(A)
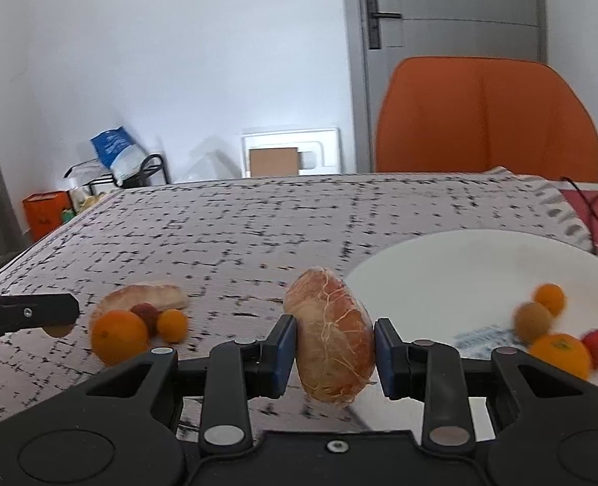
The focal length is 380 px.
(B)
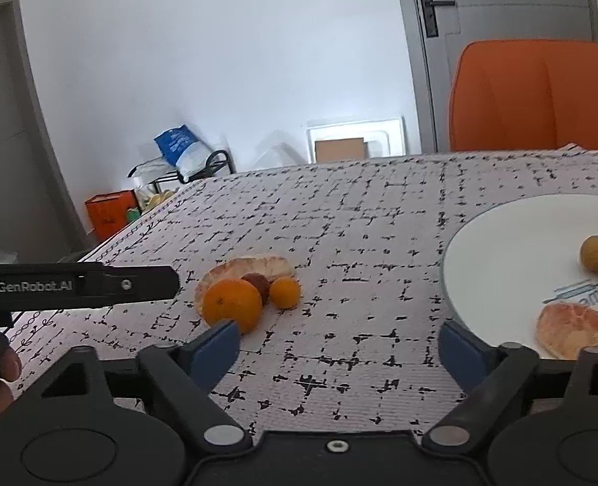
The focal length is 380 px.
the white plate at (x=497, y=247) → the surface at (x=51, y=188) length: 293.0 cm
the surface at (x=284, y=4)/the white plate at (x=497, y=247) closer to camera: the white plate at (x=497, y=247)
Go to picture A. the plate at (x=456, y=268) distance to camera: 25.9 cm
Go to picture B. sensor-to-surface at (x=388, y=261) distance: 30.4 cm
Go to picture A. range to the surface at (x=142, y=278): 33.1 cm
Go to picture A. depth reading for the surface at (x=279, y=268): 32.6 cm
